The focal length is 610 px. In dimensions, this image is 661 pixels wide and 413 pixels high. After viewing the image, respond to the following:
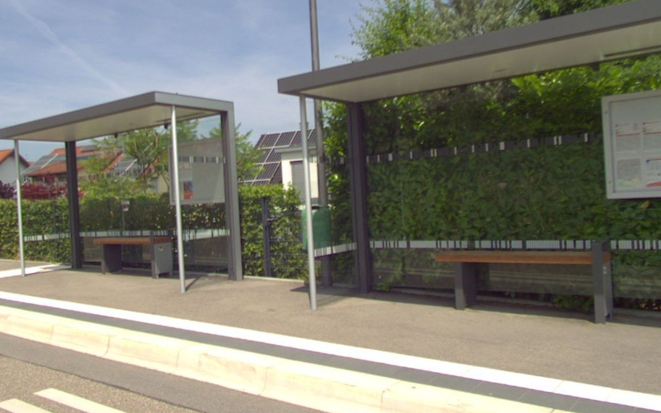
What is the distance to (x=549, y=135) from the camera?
24.2 feet

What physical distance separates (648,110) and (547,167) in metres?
1.04

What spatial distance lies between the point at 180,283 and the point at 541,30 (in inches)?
231

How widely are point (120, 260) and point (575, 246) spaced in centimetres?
705

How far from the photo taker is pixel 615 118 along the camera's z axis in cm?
652

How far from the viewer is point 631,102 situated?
6.45 meters

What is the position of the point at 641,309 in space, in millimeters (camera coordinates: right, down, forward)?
(3128, 1021, 7028)

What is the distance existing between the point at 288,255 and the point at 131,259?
3.03 m

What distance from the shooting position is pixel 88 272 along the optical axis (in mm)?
10686

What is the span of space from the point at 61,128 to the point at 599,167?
288 inches

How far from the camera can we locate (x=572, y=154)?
6.67 m

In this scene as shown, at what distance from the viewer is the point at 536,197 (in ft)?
22.9

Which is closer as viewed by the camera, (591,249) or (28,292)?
(591,249)

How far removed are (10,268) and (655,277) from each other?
11071mm

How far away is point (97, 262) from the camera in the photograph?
1180 cm

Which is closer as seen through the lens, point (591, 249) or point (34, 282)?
point (591, 249)

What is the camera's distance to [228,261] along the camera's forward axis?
8.92 metres

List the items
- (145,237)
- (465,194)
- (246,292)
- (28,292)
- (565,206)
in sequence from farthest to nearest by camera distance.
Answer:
1. (145,237)
2. (28,292)
3. (246,292)
4. (465,194)
5. (565,206)

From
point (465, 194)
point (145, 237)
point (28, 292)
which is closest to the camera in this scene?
point (465, 194)

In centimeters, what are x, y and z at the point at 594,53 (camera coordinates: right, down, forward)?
(255, -147, 665)

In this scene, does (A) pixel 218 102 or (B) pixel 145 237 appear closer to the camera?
(A) pixel 218 102

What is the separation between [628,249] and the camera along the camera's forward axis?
653 centimetres

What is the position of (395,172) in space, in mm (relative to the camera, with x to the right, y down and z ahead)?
(759, -408, 7837)
